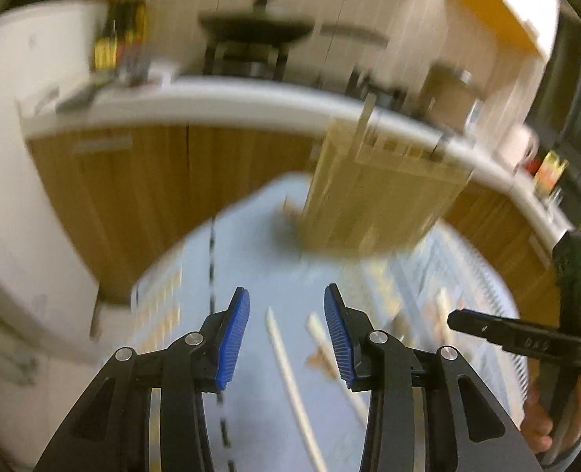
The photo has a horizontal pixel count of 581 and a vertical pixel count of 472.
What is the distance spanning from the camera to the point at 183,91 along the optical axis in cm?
30.6

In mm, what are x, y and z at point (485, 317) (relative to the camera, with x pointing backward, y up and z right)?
(-147, -70, 167)

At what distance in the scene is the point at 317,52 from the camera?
2.404 feet

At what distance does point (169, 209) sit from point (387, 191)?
0.445 m

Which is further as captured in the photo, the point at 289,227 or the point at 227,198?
the point at 227,198

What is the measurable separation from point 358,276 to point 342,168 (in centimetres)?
14.4

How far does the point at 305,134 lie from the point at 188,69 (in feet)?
1.074

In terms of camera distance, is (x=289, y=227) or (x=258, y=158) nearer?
(x=289, y=227)

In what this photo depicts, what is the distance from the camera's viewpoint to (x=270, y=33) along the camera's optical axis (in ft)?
1.338

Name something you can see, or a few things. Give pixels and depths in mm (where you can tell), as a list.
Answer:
- black stand [281, 64]: 549 mm
- light blue patterned cloth [249, 248]: 281 mm
- white appliance [22, 170]
- wooden utensil box [379, 193]: 223 mm

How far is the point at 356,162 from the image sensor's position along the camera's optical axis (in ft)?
0.628

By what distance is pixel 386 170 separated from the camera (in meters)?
0.198

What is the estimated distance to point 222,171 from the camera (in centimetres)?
44.2

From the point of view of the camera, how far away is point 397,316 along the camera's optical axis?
0.847 feet

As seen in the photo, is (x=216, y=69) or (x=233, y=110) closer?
(x=233, y=110)

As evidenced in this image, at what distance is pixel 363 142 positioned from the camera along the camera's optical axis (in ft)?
0.618

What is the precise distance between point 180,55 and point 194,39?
8.2 centimetres

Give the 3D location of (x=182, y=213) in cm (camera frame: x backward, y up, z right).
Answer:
(-49.6, 5.0, -23.8)
